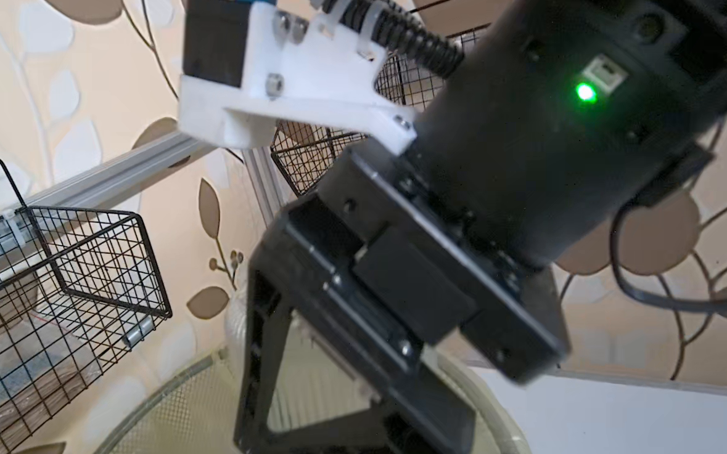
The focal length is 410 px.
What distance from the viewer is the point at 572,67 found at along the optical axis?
0.352 ft

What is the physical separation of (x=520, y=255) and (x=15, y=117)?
1.483 ft

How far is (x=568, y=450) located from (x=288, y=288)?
52.1 cm

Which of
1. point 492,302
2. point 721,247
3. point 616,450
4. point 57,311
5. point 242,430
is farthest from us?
point 721,247

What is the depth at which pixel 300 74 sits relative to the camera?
5.70 inches

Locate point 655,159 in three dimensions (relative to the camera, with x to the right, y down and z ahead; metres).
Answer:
(0.069, -0.015, 0.117)

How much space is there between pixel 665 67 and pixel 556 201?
33 millimetres

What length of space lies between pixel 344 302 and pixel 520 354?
41 mm

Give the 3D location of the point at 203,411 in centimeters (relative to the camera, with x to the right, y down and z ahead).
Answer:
(-12.7, 13.7, 30.4)

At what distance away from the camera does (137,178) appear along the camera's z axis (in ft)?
1.481

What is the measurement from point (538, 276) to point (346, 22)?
92 millimetres

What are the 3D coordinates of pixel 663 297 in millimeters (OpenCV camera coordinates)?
(350, 81, 569)

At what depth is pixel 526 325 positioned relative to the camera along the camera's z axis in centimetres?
10.1

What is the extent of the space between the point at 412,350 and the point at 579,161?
2.36 inches

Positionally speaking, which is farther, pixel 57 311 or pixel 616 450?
pixel 616 450

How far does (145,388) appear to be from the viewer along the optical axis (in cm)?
46.2

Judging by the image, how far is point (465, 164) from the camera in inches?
4.58

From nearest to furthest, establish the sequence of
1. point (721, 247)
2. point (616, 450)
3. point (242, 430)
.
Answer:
point (242, 430), point (616, 450), point (721, 247)

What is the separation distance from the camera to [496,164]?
115mm

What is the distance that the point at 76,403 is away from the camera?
38.5 cm

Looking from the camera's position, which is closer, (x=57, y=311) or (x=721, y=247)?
(x=57, y=311)

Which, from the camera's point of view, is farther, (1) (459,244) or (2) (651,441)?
(2) (651,441)

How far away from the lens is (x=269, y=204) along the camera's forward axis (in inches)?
27.55
